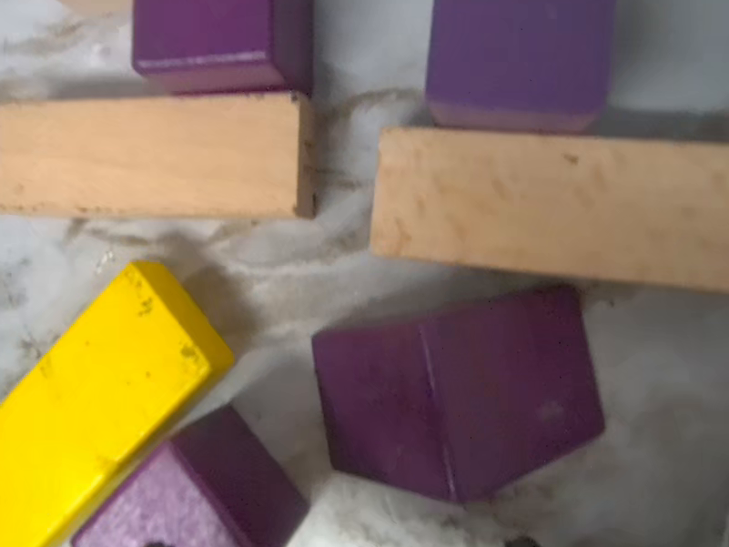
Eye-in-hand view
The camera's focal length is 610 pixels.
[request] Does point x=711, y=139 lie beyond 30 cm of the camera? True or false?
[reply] False
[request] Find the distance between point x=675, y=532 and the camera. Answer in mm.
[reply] 126 mm
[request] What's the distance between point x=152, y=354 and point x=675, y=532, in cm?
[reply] 11.0 cm
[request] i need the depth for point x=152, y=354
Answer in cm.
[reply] 13.0 cm
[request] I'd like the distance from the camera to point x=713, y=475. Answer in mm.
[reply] 124 mm
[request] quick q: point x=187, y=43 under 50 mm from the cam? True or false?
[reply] False
